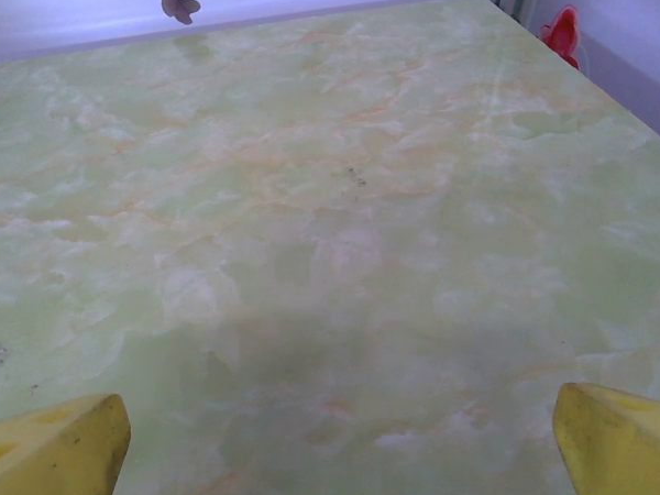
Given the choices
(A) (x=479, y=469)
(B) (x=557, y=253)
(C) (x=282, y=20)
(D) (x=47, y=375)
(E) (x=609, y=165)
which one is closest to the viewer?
(A) (x=479, y=469)

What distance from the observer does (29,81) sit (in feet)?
1.082

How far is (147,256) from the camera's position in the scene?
0.210m

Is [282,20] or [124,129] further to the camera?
[282,20]

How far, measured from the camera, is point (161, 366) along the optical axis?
6.80 inches

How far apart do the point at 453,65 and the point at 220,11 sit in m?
0.220

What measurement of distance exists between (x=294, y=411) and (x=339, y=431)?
1.8cm

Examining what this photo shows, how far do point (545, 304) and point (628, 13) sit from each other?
0.911 ft

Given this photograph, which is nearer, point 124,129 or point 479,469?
point 479,469

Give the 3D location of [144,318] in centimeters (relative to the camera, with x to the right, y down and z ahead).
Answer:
(-8.1, 3.1, 18.8)

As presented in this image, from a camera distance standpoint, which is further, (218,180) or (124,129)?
(124,129)

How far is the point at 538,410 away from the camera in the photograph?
0.155m

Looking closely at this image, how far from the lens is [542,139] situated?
0.841 ft

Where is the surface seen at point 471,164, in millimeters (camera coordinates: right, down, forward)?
(81, -48, 244)

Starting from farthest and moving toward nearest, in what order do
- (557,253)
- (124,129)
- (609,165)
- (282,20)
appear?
1. (282,20)
2. (124,129)
3. (609,165)
4. (557,253)

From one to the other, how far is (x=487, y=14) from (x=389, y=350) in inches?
13.33

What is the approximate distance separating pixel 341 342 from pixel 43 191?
19.7 centimetres

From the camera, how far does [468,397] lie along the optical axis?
15.9cm

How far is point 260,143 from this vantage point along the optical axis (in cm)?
26.6

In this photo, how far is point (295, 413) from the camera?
15.9 centimetres

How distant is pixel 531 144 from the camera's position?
9.96 inches

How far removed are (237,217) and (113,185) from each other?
82mm

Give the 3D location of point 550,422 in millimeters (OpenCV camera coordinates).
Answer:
(79, 63, 152)
